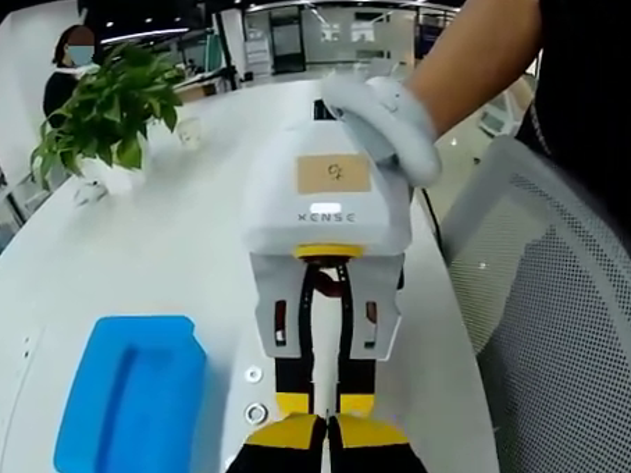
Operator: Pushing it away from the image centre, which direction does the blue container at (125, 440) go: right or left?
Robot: Left.
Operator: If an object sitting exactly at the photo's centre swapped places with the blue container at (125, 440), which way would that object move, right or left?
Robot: Left.
